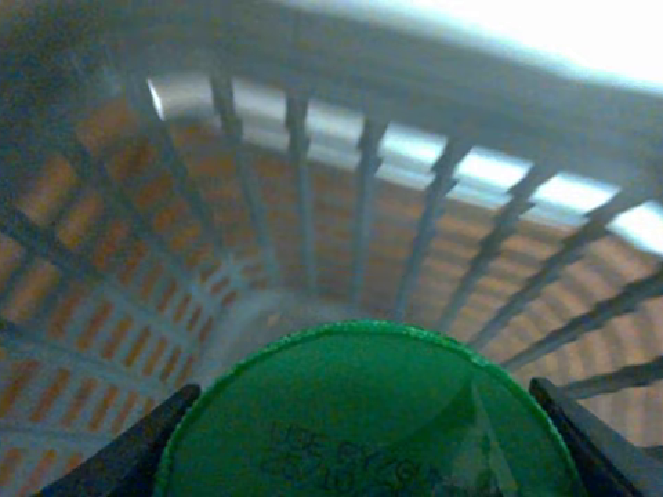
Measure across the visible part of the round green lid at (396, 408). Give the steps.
Actual span ≈ 5.6 cm
Edge pixels: (189, 408), (542, 408)
Span in pixels = 542 − 189 = 353 px
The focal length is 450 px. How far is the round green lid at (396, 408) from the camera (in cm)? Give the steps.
Depth = focal length × actual span ÷ span in pixels = 450 × 5.6 ÷ 353 = 7.1 cm
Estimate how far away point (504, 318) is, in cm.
28.2
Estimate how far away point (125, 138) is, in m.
0.203
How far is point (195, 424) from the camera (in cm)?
6.9
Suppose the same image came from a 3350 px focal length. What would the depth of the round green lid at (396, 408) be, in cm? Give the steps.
Depth = focal length × actual span ÷ span in pixels = 3350 × 5.6 ÷ 353 = 53.1 cm
